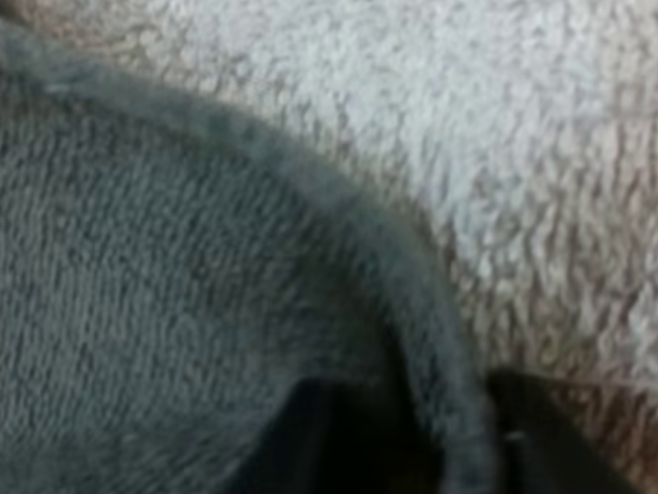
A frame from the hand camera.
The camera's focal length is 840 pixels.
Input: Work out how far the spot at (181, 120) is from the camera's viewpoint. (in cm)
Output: Depth: 13.0 cm.
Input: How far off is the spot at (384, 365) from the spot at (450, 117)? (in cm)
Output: About 3.6 cm, straight-line.
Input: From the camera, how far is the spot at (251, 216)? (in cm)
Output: It's roughly 12.7 cm from the lens.
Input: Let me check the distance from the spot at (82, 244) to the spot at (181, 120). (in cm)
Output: About 2.5 cm apart.
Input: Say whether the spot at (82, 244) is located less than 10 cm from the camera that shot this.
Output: no
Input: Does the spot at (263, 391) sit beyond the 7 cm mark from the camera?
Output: yes
